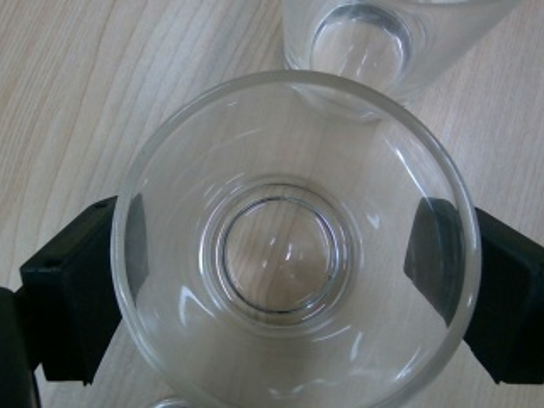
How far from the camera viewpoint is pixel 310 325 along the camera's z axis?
0.145m

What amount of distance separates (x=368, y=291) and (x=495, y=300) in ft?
0.217

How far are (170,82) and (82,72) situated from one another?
0.044m

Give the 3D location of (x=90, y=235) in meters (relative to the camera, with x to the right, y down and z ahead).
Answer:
(-0.038, 0.007, 0.074)

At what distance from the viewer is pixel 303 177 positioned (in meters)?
0.147

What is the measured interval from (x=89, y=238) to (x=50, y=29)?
152 mm

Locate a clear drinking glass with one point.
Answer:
(284, 255)

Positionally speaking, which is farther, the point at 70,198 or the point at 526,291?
the point at 70,198

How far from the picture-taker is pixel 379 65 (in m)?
0.168

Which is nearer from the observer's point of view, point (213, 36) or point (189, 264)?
point (189, 264)

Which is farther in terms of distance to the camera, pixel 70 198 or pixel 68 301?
pixel 70 198

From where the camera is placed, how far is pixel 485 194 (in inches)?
6.33

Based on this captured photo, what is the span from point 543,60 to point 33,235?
0.783ft

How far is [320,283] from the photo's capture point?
0.150 meters

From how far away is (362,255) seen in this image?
14.3 centimetres

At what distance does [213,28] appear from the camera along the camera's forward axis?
0.172m

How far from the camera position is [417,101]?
167 mm

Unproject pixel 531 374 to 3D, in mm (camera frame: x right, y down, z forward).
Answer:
(50, 33, 76)
